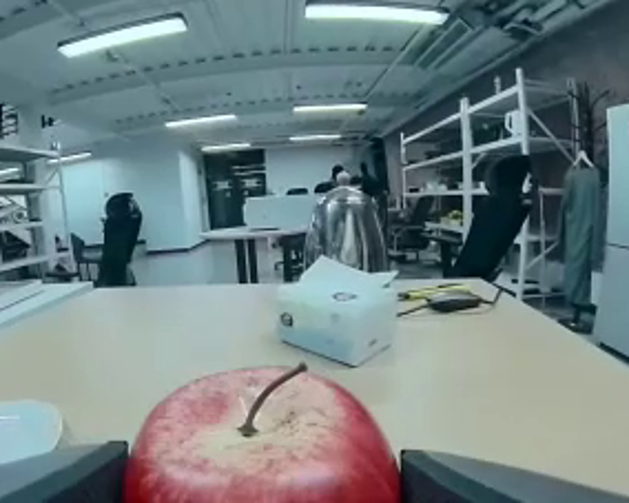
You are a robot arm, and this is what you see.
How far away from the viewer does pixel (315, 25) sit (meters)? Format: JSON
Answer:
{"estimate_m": 3.33}
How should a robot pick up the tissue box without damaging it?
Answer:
Grip it gently by its opposite sides so the thin cardboard isn't crushed.
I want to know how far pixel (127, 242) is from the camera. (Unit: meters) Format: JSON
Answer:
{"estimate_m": 2.07}
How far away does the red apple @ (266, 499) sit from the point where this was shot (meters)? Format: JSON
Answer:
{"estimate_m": 0.06}
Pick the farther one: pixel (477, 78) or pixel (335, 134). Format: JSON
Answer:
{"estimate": "pixel (335, 134)"}
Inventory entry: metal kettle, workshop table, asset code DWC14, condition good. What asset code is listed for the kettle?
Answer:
DWC14
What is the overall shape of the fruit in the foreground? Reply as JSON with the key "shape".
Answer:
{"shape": "round"}
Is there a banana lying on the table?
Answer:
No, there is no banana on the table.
